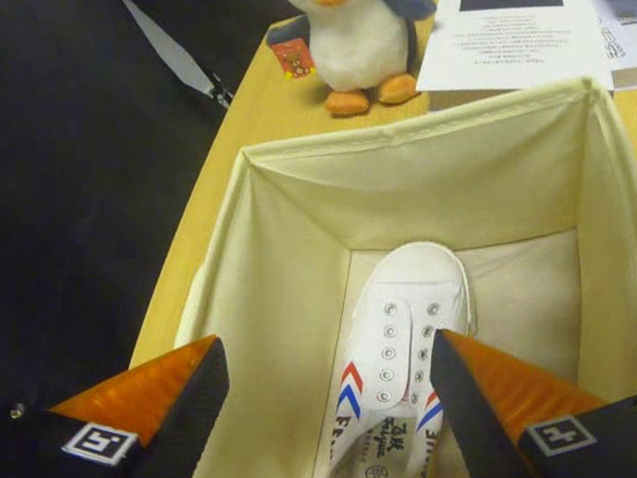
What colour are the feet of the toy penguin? The toy penguin's feet are orange.
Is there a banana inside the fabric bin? No, there isn't.
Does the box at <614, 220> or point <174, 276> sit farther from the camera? Given the box at <614, 220> and point <174, 276>, the farther one from the lens is point <174, 276>.
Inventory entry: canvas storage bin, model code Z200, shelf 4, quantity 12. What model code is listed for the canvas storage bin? The model code listed is Z200.
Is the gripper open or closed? The gripper is open.
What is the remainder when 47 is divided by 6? The remainder is 5.
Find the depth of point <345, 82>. The z-distance from the camera to point <345, 82> is 0.389 m.
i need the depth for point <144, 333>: By my estimate, point <144, 333> is 0.470 m from the camera.
